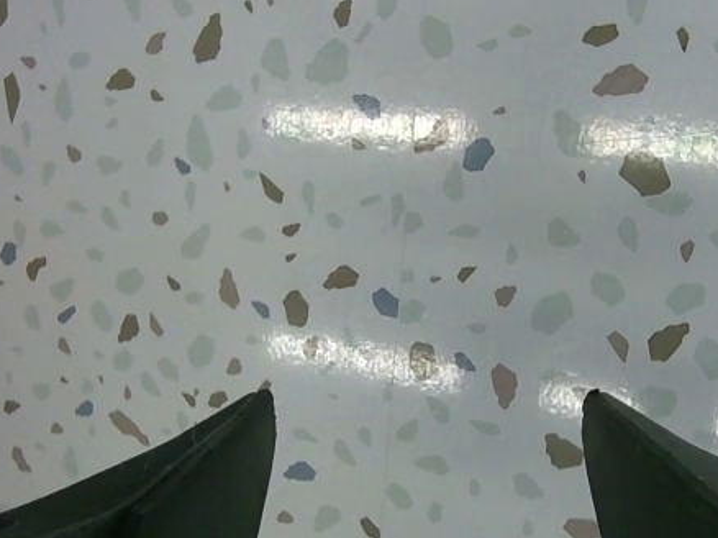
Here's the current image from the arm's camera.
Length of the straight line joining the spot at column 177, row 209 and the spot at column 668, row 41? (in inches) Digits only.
9.8
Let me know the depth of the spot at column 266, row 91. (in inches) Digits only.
12.8
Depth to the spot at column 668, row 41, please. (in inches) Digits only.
9.7
